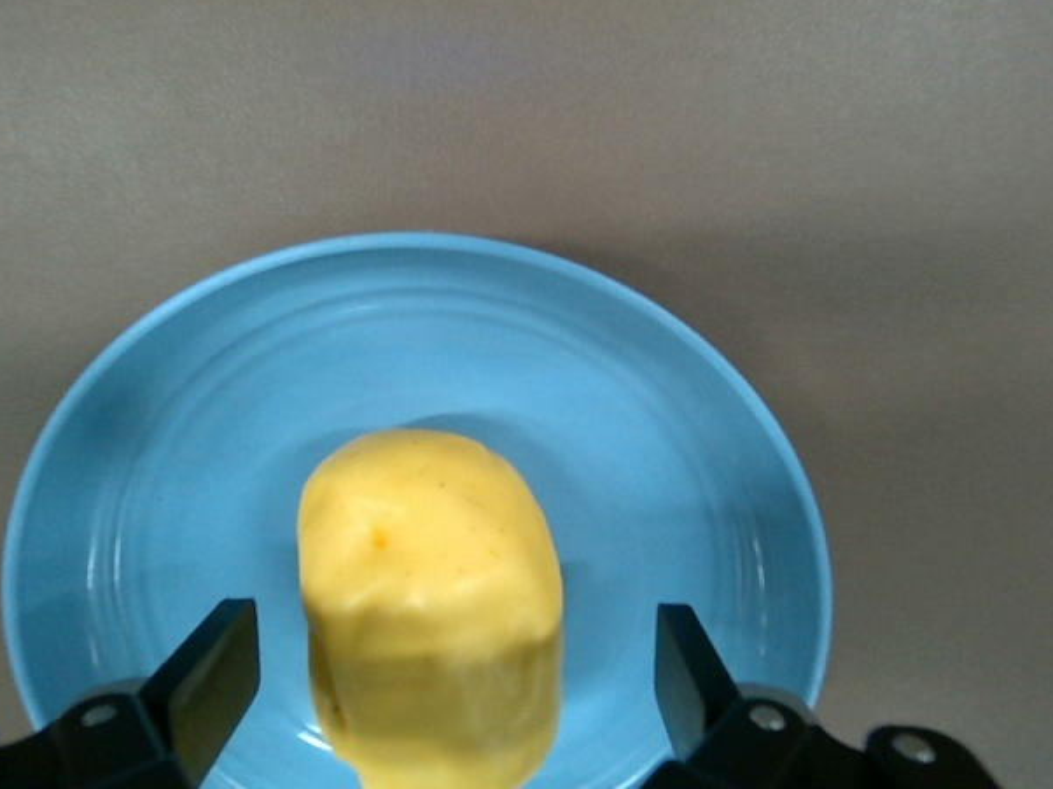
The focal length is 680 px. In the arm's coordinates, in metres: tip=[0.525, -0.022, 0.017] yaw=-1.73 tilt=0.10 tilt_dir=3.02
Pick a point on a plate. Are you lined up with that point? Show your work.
Plate: at (172, 464)
Spot straight below the gripper: (463, 618)
Error right in the picture ≈ -0.072 m
Error up in the picture ≈ 0.035 m
Picture right, in the arm's axes = (cos(yaw), sin(yaw)) = (cos(-1.73), sin(-1.73)) = (-0.159, -0.987)
Picture up, in the arm's axes = (-sin(yaw), cos(yaw)) = (0.987, -0.159)
Move = error right × picture right + error up × picture up = -0.072 × (-0.159, -0.987) + 0.035 × (0.987, -0.159) = (0.046, 0.065) m
Goal = tip + move = (0.525, -0.022) + (0.046, 0.065) = (0.571, 0.043) m
Distance to move = √(0.046² + 0.065²) = 0.080 m
Lined up (within 0.02 m)? 0.080 ≥ 0.02, so no
